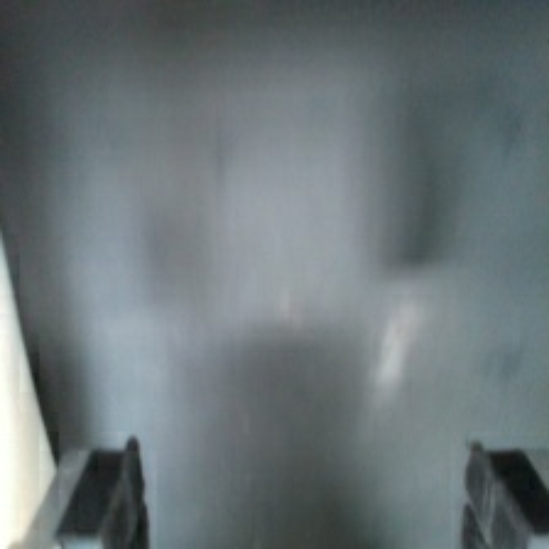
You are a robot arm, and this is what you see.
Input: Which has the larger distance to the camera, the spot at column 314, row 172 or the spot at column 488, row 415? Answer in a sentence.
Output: It's the spot at column 488, row 415.
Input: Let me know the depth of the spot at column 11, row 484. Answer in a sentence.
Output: The depth is 9.4 cm.
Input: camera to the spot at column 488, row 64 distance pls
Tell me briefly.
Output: Around 8.6 cm.
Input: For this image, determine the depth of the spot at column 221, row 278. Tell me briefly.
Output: Maybe 9.5 cm.
